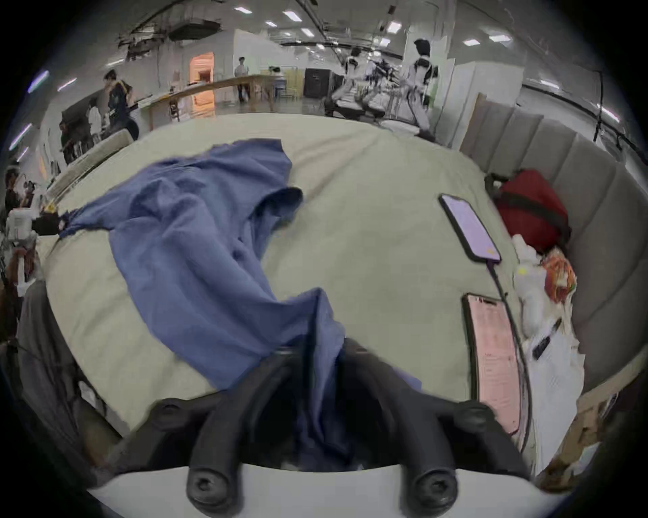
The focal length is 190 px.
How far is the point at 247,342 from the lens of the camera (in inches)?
4.21

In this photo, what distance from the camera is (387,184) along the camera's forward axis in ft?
1.03

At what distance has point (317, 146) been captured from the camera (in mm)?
409

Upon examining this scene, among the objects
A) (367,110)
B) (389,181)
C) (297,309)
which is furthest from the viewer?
(367,110)

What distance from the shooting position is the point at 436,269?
0.20 m

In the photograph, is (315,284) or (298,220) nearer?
(315,284)

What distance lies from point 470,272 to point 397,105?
14.076ft

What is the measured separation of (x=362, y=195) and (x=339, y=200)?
0.04 metres

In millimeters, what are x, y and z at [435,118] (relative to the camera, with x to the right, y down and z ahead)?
(2173, -2744, 2635)

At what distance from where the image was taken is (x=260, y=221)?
0.19 meters

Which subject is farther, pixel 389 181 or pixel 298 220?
pixel 389 181

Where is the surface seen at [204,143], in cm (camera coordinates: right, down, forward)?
(-34.3, -33.1, 41.4)

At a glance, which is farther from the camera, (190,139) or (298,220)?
(190,139)

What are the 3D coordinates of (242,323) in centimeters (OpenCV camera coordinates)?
(-5.2, 4.1, 11.1)

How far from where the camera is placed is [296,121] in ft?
2.08

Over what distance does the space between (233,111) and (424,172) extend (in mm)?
5739

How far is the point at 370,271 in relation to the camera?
18.5 centimetres

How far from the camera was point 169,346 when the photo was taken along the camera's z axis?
98 mm

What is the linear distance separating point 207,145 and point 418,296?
0.59 metres

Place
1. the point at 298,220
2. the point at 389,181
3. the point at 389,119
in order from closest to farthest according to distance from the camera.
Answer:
1. the point at 298,220
2. the point at 389,181
3. the point at 389,119

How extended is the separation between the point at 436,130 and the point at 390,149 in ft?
11.74

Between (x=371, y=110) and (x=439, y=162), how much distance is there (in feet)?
14.01

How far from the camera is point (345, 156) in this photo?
38.0 centimetres
